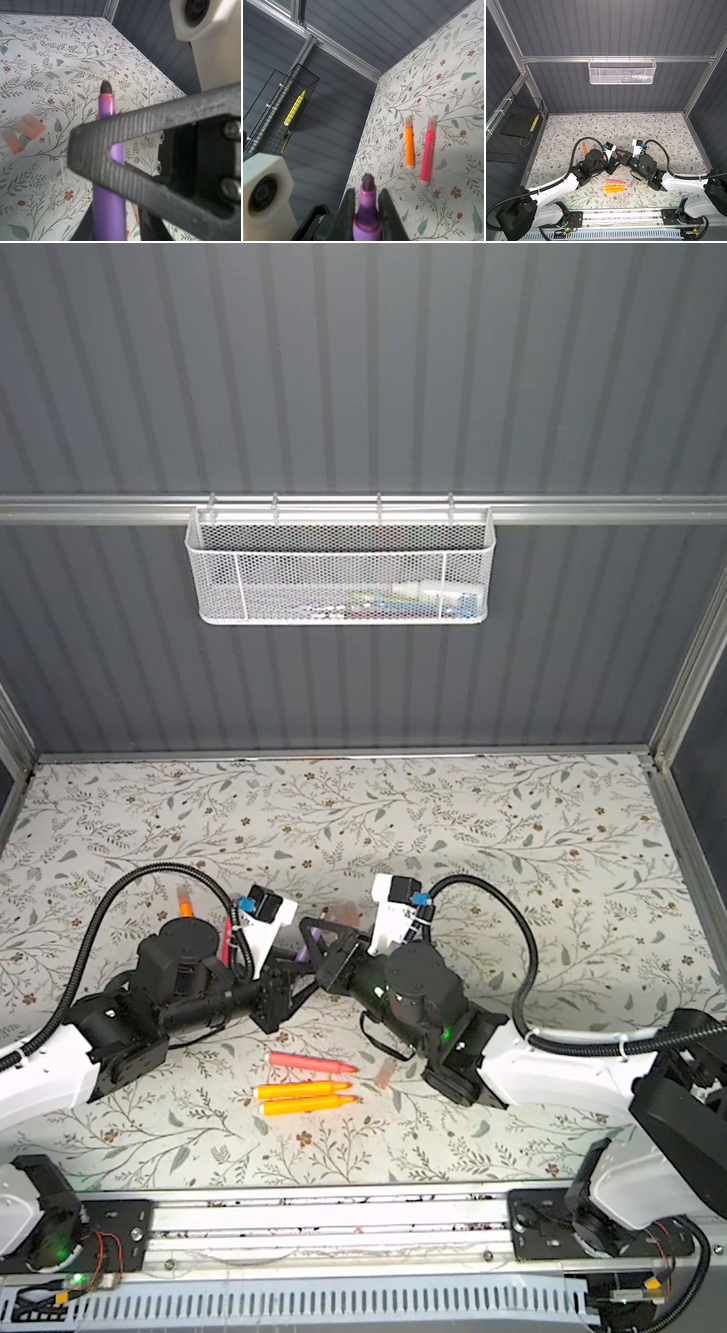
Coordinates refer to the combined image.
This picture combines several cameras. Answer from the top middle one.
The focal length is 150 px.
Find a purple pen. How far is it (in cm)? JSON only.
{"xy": [367, 227], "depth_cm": 6.5}
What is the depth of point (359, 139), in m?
0.728
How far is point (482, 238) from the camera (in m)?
0.187
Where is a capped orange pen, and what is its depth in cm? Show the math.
Location: (409, 148)
Edge pixels: (409, 117), (410, 169)
Size in pixels = sqrt((410 - 409)**2 + (169 - 117)**2) = 52 px
Real size ~ 13.1 cm
Distance from the camera = focal length * real size / size in pixels = 150 * 13.1 / 52 = 37.8 cm
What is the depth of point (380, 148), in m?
0.490
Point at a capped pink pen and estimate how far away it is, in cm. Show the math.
Location: (427, 152)
Edge pixels: (424, 183), (434, 116)
Size in pixels = sqrt((434 - 424)**2 + (183 - 116)**2) = 68 px
Real size ~ 13.3 cm
Distance from the camera = focal length * real size / size in pixels = 150 * 13.3 / 68 = 29.3 cm
